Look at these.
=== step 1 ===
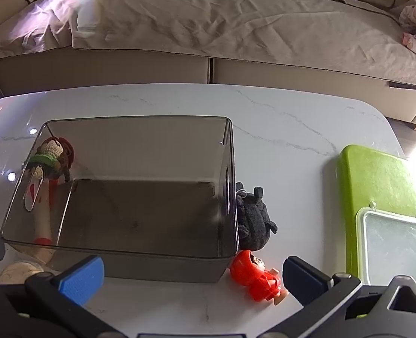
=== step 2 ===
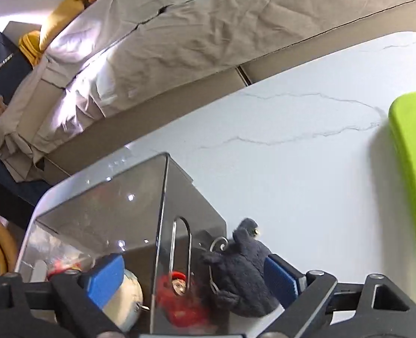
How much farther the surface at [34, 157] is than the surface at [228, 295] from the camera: 100.0 cm.
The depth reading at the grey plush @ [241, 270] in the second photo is 25.3 cm.
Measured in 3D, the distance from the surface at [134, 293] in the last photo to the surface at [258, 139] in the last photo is 30.3 cm.
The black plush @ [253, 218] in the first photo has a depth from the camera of 39.1 cm.
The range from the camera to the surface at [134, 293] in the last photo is 34.3 cm.
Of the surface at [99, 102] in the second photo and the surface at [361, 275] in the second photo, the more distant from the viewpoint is the surface at [99, 102] in the second photo.
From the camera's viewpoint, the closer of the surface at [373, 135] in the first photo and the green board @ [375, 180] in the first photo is the green board @ [375, 180] in the first photo.
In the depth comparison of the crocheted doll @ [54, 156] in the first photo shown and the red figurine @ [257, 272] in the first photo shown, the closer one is the red figurine.
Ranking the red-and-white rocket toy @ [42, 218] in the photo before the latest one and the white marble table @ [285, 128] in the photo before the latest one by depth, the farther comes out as the white marble table.
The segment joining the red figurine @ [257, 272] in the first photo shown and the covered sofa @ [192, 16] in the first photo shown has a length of 91.1 cm.
